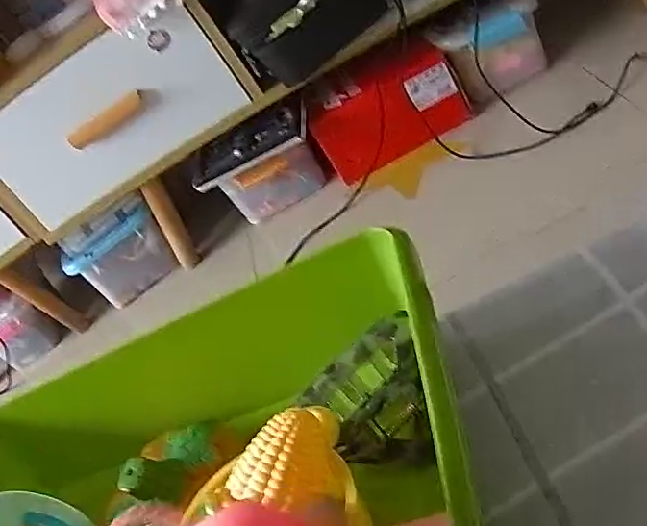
Input: Camera distance of pixel (x=239, y=193)? Use a full sentence.
Output: As far as I can tell, pixel (x=239, y=193) is 107.4 cm from the camera.
Input: Pixel (x=214, y=399) is less than 70 cm from camera, true?
Output: Yes.
Input: How much depth separates pixel (x=177, y=49) from pixel (x=172, y=241)? Use a full sentence.
Output: How much farther pixel (x=172, y=241) is than pixel (x=177, y=49) from the camera: 19.2 cm.
Input: Give me the range from the camera to pixel (x=68, y=467). Use a full sentence.
Output: Pixel (x=68, y=467) has a depth from the camera of 35.6 cm.
